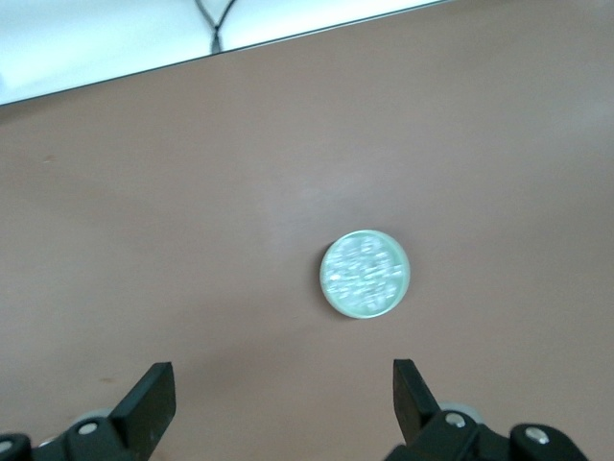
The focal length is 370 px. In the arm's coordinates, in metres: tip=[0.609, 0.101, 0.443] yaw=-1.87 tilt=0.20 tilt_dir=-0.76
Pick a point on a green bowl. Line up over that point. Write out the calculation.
Green bowl: pixel (366, 264)
Going straight down, the gripper lands at: (276, 285)
Offset right in the image ≈ 0.142 m
Offset up in the image ≈ 0.033 m
Image right, in the arm's axes = (cos(yaw), sin(yaw)) = (cos(-1.87), sin(-1.87)) = (-0.295, -0.956)
Image up, in the arm's axes = (-sin(yaw), cos(yaw)) = (0.956, -0.295)
Move = offset right × image right + offset up × image up = 0.142 × (-0.295, -0.956) + 0.033 × (0.956, -0.295) = (-0.010, -0.145) m
Target = tip + move = (0.609, 0.101) + (-0.010, -0.145) = (0.599, -0.044) m
Length of the move = √((-0.010)² + (-0.145)²) = 0.145 m
Lined up before moving (within 0.02 m)? 0.145 ≥ 0.02, so no
